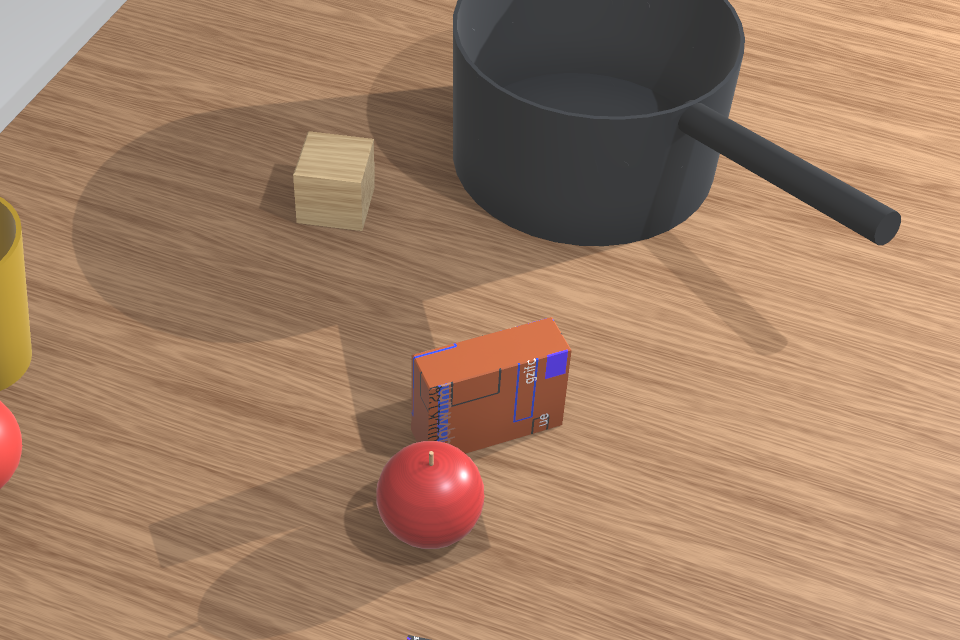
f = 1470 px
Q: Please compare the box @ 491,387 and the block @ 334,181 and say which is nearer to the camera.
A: box
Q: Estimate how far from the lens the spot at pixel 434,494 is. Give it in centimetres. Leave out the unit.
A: 81.0
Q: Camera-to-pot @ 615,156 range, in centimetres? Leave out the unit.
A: 96.3
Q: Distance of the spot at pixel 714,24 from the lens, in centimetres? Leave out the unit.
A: 105.5
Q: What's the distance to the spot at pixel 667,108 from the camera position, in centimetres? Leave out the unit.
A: 112.7
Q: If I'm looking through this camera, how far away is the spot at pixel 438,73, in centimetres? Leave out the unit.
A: 115.2
